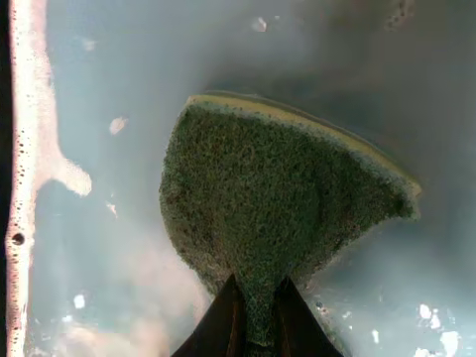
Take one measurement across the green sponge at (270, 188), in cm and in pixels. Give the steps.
Physical size ≈ 6.0 cm
Edges: (190, 266), (335, 127)
Size in the image = √((335 - 190)² + (266 - 127)²) = 201 px
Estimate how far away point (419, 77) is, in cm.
8.5
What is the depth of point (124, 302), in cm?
11.5
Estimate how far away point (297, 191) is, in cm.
8.6
